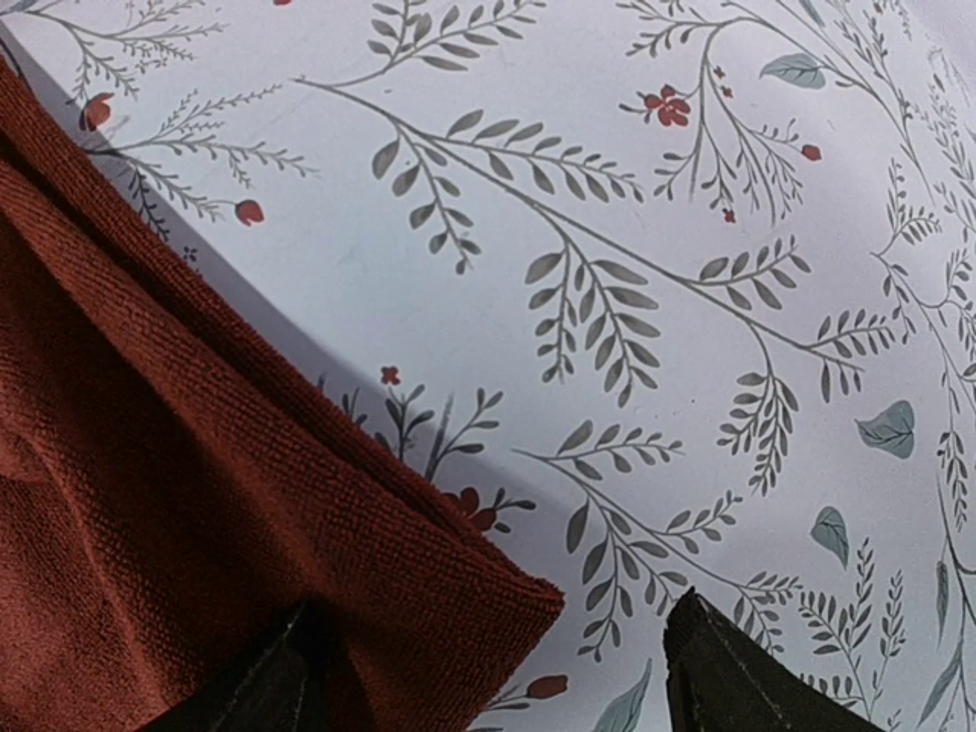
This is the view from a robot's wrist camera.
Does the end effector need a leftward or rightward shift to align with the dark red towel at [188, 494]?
Left.
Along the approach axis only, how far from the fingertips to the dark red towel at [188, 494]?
About 0.5 centimeters.
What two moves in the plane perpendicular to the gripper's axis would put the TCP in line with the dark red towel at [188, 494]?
5.9 centimeters to the left; 2.8 centimeters up.
